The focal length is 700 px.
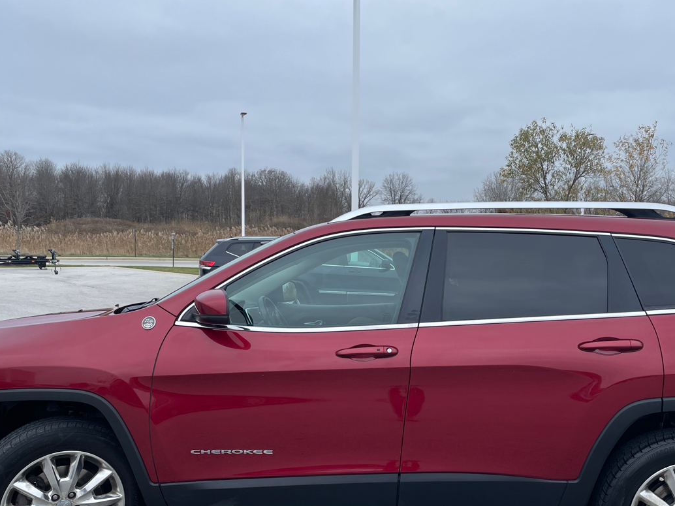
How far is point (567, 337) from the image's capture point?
3113 mm

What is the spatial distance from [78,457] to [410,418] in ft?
5.19

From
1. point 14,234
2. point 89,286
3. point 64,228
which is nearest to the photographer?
point 89,286

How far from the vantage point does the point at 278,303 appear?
347cm

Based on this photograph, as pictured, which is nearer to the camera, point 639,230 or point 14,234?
point 639,230

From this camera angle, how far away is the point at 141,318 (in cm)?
340

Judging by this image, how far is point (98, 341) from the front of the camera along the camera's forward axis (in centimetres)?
333

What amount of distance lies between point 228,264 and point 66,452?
116cm

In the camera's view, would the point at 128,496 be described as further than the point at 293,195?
No

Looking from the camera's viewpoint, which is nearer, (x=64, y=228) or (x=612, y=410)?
(x=612, y=410)

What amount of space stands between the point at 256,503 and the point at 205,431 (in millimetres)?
411

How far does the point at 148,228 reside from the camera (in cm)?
7445

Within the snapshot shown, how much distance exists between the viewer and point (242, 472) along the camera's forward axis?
126 inches

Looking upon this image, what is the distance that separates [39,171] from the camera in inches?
3262

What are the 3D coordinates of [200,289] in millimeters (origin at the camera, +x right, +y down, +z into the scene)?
(-665, 183, 3460)

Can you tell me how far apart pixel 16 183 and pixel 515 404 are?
4660 centimetres

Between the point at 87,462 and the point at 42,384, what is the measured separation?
442mm

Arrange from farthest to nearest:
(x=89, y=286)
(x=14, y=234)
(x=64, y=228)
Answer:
(x=64, y=228)
(x=14, y=234)
(x=89, y=286)

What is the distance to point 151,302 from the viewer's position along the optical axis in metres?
3.54

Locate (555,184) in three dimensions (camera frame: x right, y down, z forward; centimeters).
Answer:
(872, -272, 2772)

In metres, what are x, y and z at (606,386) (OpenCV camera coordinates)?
(1.20, 0.60, 3.03)

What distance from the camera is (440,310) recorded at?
3253mm

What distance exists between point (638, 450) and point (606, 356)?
1.51 ft
